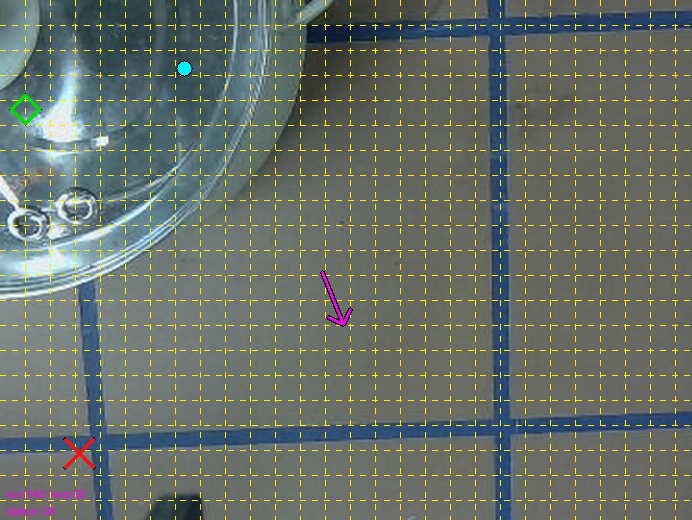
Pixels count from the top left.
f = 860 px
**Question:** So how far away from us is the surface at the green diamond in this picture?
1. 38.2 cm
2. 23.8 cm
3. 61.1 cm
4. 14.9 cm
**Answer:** 1

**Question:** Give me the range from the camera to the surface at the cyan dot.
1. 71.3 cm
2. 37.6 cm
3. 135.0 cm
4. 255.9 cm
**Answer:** 2

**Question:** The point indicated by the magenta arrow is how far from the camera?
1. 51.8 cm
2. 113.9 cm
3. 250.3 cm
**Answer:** 1

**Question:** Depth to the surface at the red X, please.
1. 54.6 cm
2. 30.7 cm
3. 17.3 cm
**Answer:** 1

